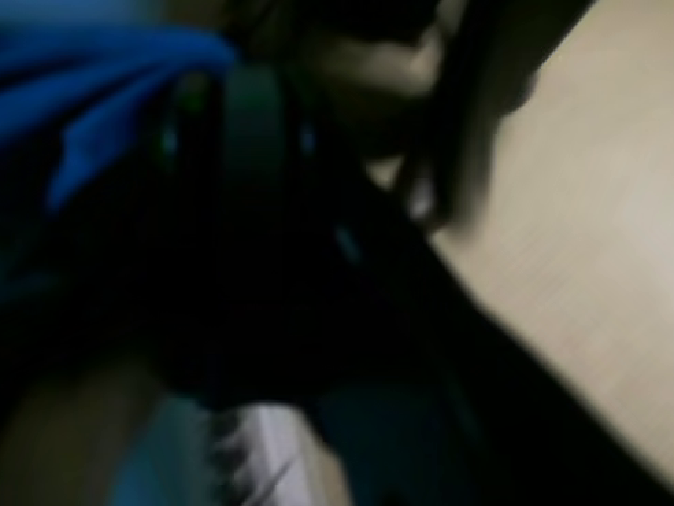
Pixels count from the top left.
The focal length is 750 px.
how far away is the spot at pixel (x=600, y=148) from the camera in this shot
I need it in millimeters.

That's 1284 mm.

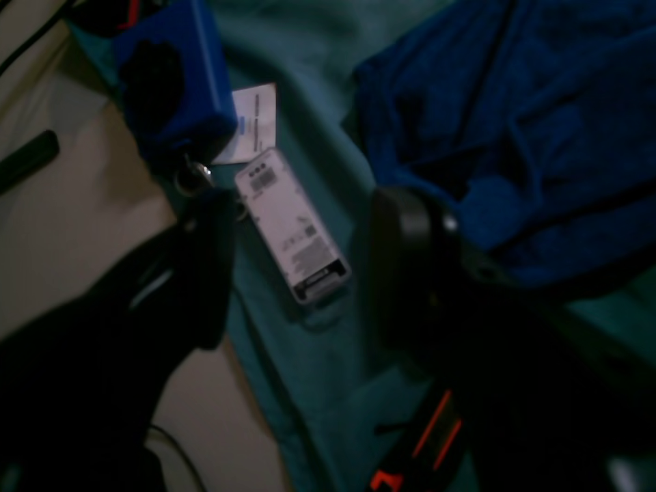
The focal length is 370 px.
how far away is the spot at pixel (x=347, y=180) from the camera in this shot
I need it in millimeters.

That's 304 mm.

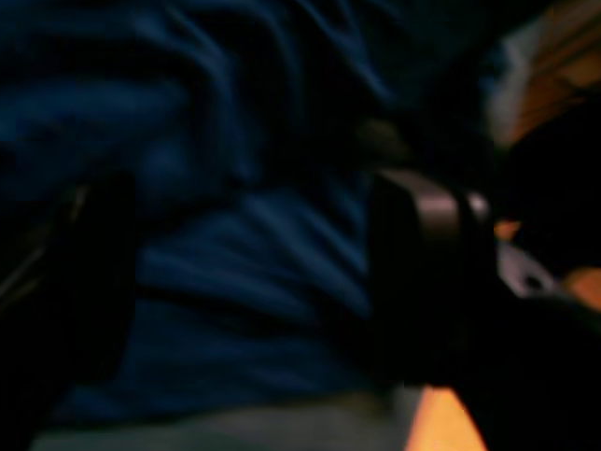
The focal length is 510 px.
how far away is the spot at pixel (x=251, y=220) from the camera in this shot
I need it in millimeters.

That's 240 mm.

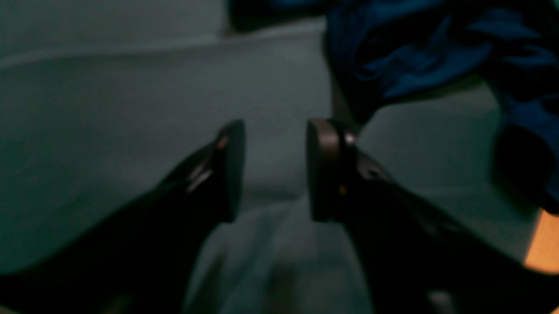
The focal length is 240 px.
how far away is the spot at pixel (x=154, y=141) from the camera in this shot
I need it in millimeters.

That's 155 mm.

